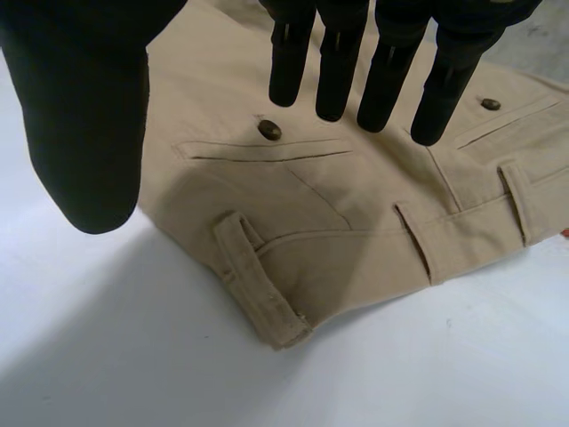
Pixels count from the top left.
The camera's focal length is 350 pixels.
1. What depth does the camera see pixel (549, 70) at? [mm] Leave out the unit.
583
